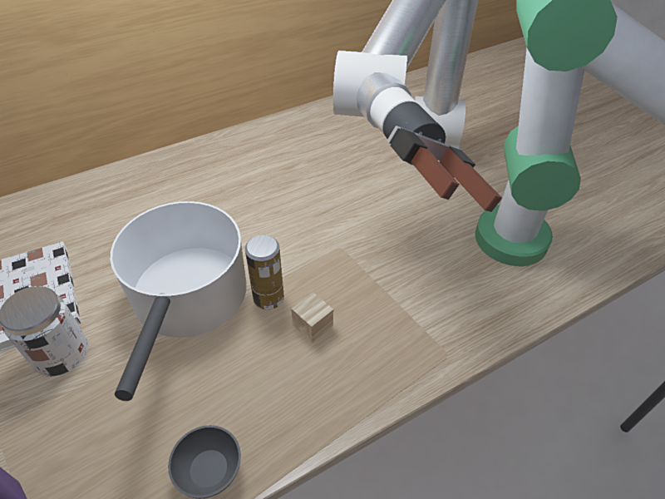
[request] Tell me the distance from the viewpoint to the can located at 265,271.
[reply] Approx. 804 millimetres.
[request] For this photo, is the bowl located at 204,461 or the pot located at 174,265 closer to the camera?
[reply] The bowl.
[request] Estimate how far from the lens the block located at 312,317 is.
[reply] Approx. 817 millimetres.
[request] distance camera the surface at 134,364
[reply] Approx. 656 millimetres.
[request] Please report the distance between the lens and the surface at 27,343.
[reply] Approx. 721 millimetres.
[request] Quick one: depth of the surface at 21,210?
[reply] Approx. 1037 millimetres.
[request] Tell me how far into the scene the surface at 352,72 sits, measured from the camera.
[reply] Approx. 750 millimetres.
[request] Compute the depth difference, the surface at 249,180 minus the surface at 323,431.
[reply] Approx. 363 millimetres.
